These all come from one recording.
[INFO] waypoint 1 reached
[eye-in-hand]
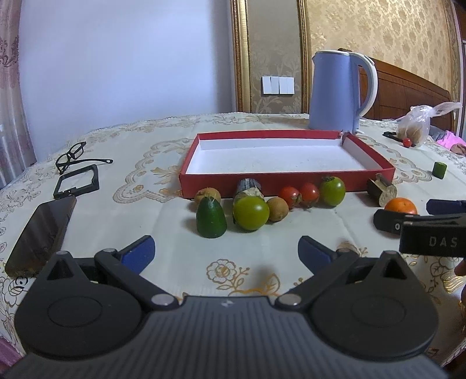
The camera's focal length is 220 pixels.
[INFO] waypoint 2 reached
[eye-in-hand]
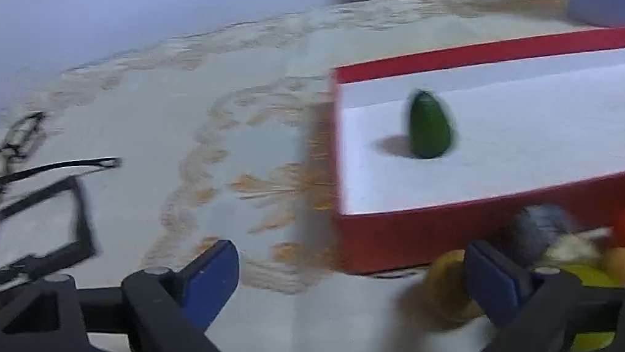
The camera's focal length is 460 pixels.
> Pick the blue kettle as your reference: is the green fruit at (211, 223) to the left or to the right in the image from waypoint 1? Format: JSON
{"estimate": "left"}
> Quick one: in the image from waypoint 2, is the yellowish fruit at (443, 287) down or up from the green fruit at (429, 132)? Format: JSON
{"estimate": "down"}
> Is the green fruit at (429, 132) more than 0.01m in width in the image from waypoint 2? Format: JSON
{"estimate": true}
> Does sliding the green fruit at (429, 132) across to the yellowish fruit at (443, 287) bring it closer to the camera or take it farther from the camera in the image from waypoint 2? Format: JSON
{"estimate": "closer"}
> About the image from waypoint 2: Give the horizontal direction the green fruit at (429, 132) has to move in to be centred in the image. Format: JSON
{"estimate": "left"}
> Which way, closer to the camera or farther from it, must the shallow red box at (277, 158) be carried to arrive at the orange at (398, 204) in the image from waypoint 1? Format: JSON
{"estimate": "closer"}
